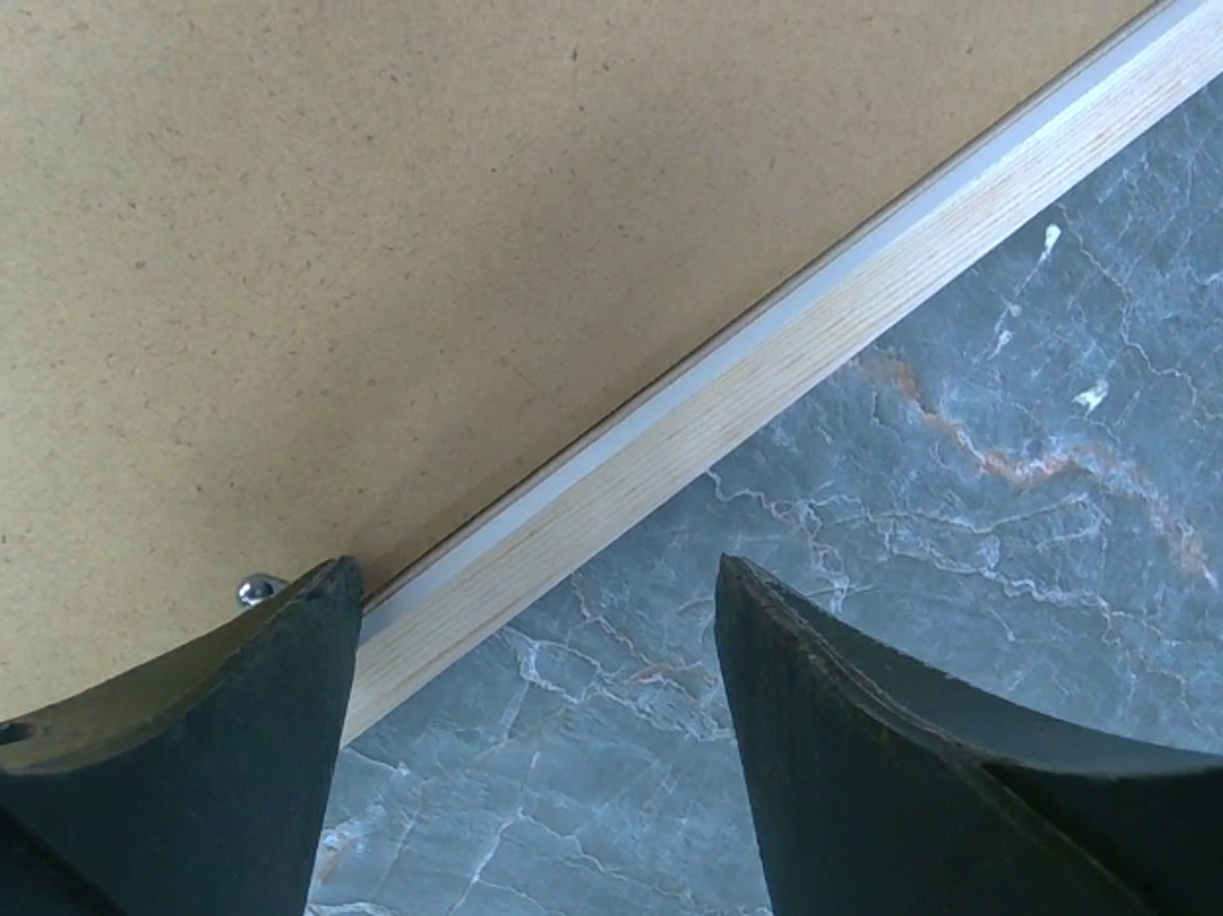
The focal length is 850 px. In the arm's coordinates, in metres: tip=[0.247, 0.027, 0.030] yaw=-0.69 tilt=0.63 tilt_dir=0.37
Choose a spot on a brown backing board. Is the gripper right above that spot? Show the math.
Brown backing board: at (205, 274)
Spot straight below the gripper: (509, 542)
Gap right in the picture ≈ -0.048 m
Gap up in the picture ≈ 0.051 m
Picture right, in the arm's axes = (cos(yaw), sin(yaw)) = (cos(-0.69), sin(-0.69)) = (0.771, -0.637)
Picture up, in the arm's axes = (-sin(yaw), cos(yaw)) = (0.637, 0.771)
Move = gap right · picture right + gap up · picture up = -0.048 · (0.771, -0.637) + 0.051 · (0.637, 0.771) = (-0.005, 0.070) m
Goal = tip + move = (0.247, 0.027) + (-0.005, 0.070) = (0.242, 0.097) m
Distance to move = √((-0.005)² + 0.070²) = 0.070 m
Lined up (within 0.02 m)? 0.070 ≥ 0.02, so no
